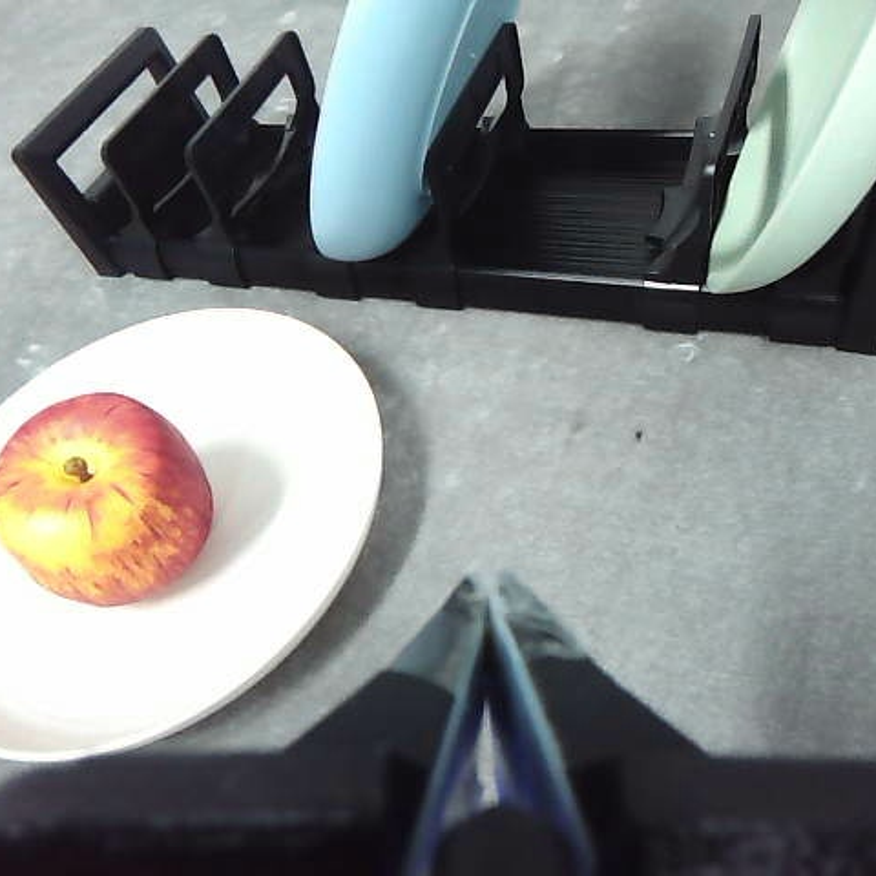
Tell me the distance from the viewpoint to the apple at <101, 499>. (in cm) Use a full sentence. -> Seen from the camera, the apple at <101, 499> lies at a depth of 27 cm.
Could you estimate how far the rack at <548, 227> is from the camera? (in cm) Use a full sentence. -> The distance between the lens and the rack at <548, 227> is 40 cm.
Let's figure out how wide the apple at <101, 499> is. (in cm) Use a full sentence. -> A gripper closing on the apple at <101, 499> needs an opening of about 8 cm.
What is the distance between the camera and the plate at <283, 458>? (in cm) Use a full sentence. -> In this image, the depth of the plate at <283, 458> is roughly 35 cm.
